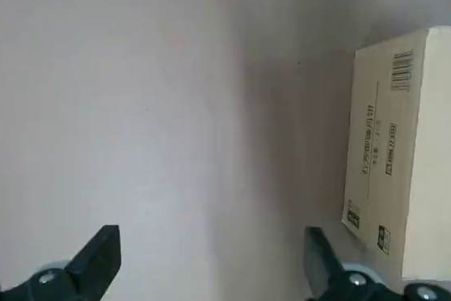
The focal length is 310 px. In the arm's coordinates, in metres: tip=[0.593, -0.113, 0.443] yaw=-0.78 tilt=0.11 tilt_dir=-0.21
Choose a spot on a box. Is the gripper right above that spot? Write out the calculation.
Box: at (417, 189)
Spot straight below the gripper: (209, 140)
Error right in the image ≈ 0.277 m
Error up in the image ≈ -0.050 m
Image right, in the arm's axes = (cos(yaw), sin(yaw)) = (cos(-0.78), sin(-0.78)) = (0.711, -0.703)
Image up, in the arm's axes = (-sin(yaw), cos(yaw)) = (0.703, 0.711)
Move = error right × image right + error up × image up = 0.277 × (0.711, -0.703) + (-0.050) × (0.703, 0.711) = (0.162, -0.230) m
Goal = tip + move = (0.593, -0.113) + (0.162, -0.230) = (0.755, -0.343) m
Length of the move = √(0.162² + (-0.230)²) = 0.281 m
Lined up (within 0.02 m)? 0.281 ≥ 0.02, so no
